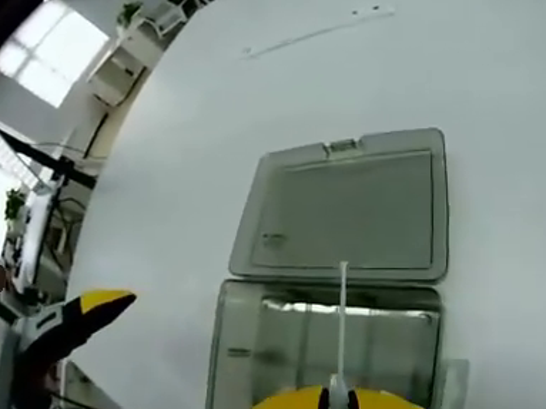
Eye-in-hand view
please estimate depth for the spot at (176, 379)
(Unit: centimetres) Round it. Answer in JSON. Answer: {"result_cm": 28}
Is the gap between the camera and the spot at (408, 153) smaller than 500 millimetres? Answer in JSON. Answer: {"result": true}
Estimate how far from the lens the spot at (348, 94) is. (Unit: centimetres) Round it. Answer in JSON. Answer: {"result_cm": 30}
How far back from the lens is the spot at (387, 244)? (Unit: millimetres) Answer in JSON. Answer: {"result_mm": 185}
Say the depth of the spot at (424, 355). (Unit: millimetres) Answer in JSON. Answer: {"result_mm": 160}
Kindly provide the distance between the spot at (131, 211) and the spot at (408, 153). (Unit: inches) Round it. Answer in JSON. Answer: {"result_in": 18}
